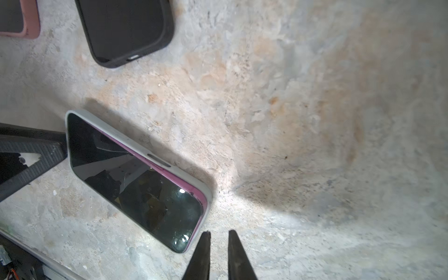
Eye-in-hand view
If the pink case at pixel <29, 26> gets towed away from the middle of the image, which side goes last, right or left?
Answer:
right
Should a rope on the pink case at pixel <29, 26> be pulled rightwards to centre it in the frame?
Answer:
yes
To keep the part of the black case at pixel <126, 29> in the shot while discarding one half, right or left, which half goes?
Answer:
right
